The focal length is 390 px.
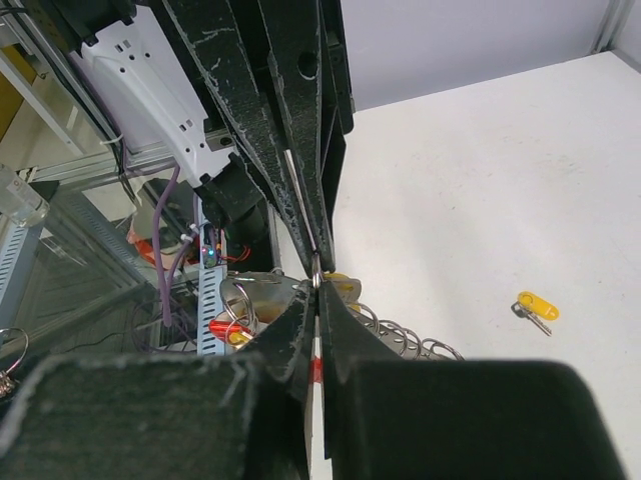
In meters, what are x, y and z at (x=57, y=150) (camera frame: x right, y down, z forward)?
(-1.529, -0.534, 2.230)

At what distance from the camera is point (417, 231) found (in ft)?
1.88

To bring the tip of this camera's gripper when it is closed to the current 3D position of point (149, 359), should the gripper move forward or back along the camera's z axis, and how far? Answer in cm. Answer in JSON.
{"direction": "back", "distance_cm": 11.5}

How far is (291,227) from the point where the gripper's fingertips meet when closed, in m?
0.03

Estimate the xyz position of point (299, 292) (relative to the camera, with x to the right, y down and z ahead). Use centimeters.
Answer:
(-0.7, 1.6, 12.7)

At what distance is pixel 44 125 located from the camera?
7.946 ft

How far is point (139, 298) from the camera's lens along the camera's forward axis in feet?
3.49

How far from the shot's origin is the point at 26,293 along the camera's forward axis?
679 millimetres

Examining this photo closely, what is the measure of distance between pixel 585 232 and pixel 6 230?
0.97 metres

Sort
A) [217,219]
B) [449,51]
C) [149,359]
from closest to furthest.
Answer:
1. [149,359]
2. [217,219]
3. [449,51]

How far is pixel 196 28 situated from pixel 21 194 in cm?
73.9

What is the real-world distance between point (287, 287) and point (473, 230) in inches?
18.53

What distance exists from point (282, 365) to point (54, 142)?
278.8 centimetres

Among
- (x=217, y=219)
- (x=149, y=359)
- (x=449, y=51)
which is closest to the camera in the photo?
(x=149, y=359)

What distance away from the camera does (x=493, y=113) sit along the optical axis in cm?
70.1

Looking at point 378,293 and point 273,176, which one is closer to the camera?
point 273,176

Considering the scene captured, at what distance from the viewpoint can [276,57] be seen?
13.7 centimetres

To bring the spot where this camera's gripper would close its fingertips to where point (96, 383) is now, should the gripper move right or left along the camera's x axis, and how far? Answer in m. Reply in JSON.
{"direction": "left", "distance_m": 0.017}

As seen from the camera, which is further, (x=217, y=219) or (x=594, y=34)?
(x=594, y=34)

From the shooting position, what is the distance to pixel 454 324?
481mm

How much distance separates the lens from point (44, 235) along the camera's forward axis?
752 mm

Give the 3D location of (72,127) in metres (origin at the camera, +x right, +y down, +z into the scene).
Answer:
(-1.257, -0.582, 1.945)

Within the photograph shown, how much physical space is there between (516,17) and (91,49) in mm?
728

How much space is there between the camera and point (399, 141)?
695 mm

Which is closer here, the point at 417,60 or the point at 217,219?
the point at 217,219

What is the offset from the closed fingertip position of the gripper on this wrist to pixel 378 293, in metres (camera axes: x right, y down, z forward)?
(0.077, 0.050, 0.374)

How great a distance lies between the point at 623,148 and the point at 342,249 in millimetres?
472
